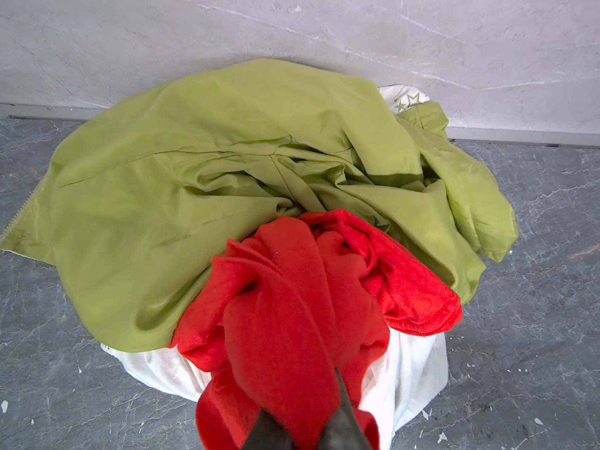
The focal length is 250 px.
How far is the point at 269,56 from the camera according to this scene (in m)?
0.303

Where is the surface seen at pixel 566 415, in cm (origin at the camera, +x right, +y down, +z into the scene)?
(29.6, 19.7, 28.0)

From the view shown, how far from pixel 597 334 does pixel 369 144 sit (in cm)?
37.0

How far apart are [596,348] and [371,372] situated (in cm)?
29.3

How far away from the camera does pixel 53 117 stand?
38.5 cm

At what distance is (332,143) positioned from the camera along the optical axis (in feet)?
0.712

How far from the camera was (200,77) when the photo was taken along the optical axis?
7.96 inches

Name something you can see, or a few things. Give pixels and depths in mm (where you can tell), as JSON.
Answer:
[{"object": "large olive-green cloth", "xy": [220, 175], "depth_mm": 223}, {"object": "red cloth", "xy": [298, 304]}]

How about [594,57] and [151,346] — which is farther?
[594,57]

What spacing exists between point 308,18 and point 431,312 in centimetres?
28.8

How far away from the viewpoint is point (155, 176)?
22.1 centimetres

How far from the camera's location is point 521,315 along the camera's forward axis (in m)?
0.309

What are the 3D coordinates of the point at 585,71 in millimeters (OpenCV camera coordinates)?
(370, -185, 306)

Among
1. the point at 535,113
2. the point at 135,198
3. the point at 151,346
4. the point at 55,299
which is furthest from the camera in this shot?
the point at 535,113

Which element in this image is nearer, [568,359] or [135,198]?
[135,198]

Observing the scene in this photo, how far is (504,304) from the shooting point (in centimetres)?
31.2

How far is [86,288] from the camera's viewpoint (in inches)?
8.33

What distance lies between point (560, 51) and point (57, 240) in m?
0.564
